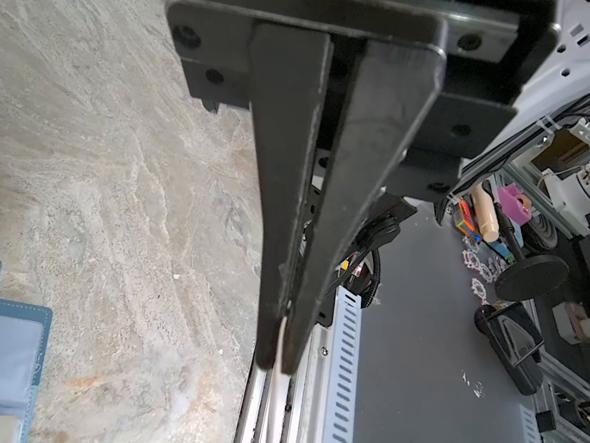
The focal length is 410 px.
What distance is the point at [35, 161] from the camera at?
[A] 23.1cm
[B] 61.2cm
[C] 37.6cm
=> [C] 37.6cm
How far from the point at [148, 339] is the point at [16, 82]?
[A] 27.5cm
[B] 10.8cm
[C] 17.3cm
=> [A] 27.5cm
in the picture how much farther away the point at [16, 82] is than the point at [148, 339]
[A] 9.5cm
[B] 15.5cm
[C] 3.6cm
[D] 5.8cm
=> [D] 5.8cm
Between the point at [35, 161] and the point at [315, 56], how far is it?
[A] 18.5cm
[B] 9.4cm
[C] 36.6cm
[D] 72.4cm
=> [C] 36.6cm
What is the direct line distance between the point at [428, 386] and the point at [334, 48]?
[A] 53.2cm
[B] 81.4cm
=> [A] 53.2cm
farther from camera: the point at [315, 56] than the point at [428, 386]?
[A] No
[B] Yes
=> [A] No
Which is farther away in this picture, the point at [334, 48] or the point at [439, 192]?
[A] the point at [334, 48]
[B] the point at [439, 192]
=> [B] the point at [439, 192]
